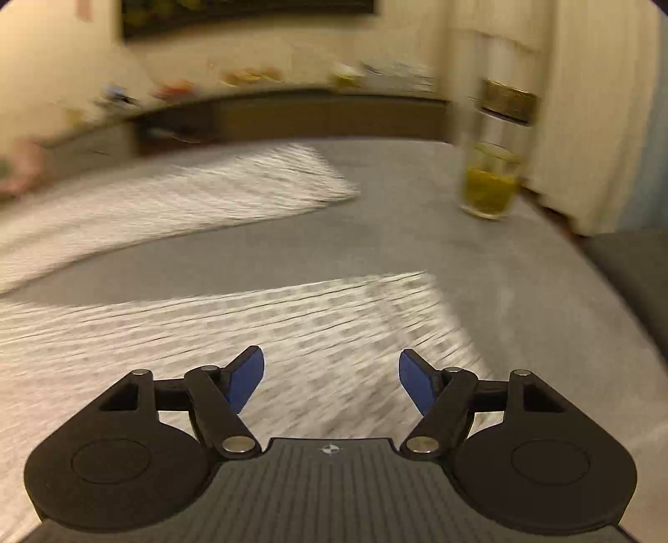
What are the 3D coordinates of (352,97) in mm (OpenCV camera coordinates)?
(81, -858, 1251)

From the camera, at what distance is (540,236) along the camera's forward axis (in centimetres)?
28.9

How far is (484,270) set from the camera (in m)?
0.239

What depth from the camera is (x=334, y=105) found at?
4.163ft

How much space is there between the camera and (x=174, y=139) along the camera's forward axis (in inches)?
53.24

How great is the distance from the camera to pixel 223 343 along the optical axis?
17.9 centimetres

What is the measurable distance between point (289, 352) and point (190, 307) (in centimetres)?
8.1

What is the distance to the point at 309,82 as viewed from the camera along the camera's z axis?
136.7 centimetres

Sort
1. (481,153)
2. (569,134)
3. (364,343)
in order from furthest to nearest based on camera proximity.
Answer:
1. (569,134)
2. (481,153)
3. (364,343)

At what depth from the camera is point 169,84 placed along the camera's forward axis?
1322mm

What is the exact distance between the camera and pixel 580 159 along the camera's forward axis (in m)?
0.994

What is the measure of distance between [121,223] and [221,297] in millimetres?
192

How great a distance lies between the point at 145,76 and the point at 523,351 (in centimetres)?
205.6

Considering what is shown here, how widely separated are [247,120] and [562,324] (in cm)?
146.5

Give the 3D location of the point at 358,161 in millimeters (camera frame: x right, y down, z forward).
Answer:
(32, -170, 407)

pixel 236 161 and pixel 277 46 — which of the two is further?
pixel 277 46

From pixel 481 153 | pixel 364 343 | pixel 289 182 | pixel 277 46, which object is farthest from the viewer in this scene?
pixel 277 46

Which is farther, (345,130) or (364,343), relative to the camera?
(345,130)

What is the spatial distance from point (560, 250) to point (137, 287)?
1.330ft

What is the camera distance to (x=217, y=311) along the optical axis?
198 mm

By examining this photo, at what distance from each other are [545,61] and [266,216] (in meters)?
1.629

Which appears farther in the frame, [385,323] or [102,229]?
[102,229]

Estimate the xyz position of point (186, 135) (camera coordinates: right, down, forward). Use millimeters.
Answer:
(-786, -788, 1380)
